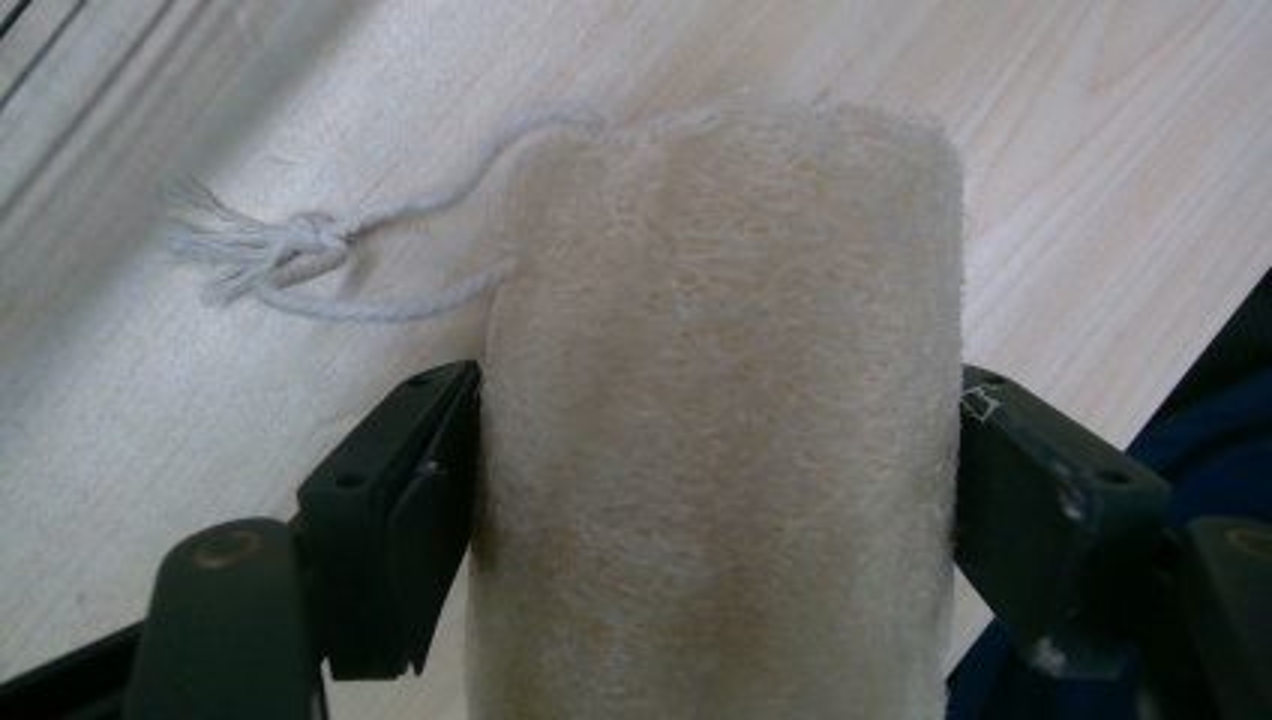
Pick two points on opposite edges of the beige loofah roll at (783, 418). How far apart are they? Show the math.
Actual size ≈ 5.7 cm
Endpoints: (487, 406), (954, 425)
Size in the image = √((954 - 487)² + (425 - 406)²) = 467 px
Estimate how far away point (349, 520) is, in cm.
6.4
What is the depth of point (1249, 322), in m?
0.217
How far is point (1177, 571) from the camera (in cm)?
6.3
